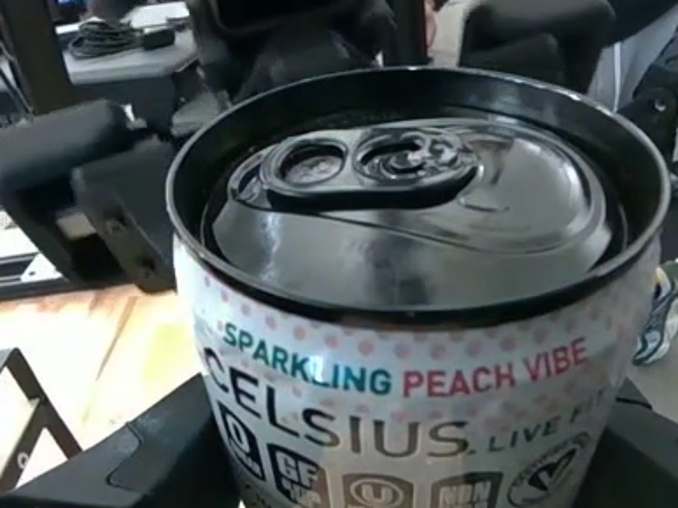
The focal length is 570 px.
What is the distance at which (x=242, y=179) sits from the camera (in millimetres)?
76

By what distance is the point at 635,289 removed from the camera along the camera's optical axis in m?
0.056

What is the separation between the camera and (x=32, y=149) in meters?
0.144

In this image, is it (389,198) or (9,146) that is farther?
(9,146)

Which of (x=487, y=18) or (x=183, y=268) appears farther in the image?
(x=487, y=18)

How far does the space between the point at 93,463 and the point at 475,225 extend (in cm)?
5.1

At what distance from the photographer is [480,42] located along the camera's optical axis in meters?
0.172

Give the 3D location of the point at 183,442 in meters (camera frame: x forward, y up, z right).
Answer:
(0.068, -0.023, -0.019)

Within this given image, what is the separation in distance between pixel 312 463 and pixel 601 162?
0.052 meters

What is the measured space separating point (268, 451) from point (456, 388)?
2.4cm

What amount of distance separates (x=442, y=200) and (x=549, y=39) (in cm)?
11.7

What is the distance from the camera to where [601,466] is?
0.073 m

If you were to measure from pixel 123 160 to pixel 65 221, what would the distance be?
0.102 feet

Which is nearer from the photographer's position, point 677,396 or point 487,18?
point 487,18

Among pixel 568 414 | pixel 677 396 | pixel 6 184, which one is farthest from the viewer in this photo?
pixel 677 396

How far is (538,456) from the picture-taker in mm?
60

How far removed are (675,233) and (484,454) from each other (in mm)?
2456

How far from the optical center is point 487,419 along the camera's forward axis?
0.181 feet

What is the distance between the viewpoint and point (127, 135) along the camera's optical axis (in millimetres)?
150

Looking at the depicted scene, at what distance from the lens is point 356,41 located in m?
0.171

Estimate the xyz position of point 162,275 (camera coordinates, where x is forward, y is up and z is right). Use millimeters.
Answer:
(173, -7, -54)

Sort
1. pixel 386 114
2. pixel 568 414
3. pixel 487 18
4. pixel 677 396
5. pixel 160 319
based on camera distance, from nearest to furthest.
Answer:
pixel 568 414
pixel 386 114
pixel 487 18
pixel 160 319
pixel 677 396

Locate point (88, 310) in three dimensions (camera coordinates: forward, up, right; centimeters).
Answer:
(59.6, -6.1, -26.6)
